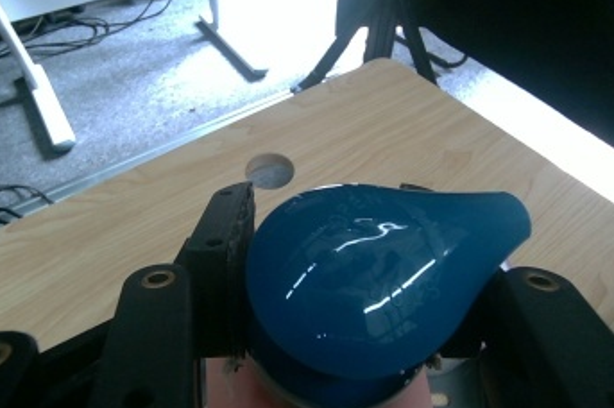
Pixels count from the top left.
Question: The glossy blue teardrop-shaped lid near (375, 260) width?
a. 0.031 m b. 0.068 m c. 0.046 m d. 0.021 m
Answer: c

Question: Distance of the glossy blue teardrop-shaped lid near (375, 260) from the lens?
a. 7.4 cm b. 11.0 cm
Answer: a

